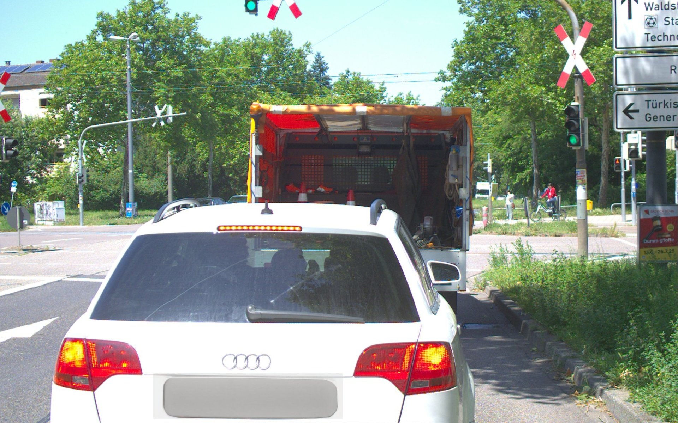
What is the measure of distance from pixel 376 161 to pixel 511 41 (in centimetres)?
5439

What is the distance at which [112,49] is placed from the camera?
256 ft

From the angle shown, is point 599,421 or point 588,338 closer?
point 599,421

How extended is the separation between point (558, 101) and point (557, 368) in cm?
5497

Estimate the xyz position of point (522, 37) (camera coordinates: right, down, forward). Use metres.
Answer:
(10.41, -9.49, 67.95)

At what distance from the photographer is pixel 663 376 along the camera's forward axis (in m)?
7.92

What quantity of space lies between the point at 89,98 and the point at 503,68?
87.3 feet

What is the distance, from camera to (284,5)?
25753mm

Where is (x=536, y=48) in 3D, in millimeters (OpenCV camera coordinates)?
(10126, -8026, 61359)

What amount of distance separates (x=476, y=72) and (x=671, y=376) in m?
63.0

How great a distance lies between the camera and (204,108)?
77.9m

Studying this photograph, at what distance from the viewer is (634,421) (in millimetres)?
7723

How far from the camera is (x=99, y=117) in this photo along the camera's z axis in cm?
7509

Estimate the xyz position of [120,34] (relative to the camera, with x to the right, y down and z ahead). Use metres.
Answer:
(-14.10, -11.23, 79.05)

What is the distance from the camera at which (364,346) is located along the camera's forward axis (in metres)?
4.38

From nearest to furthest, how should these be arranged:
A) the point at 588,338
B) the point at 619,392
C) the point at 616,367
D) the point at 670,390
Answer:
1. the point at 670,390
2. the point at 619,392
3. the point at 616,367
4. the point at 588,338

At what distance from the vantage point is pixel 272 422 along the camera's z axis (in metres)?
4.39

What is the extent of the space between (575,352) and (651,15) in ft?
30.1

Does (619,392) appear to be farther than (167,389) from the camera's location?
Yes

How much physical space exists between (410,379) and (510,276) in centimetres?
1471

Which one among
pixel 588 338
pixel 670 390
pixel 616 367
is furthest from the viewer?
pixel 588 338

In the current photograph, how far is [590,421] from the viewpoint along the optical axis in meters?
7.97

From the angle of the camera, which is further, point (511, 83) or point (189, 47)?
point (189, 47)
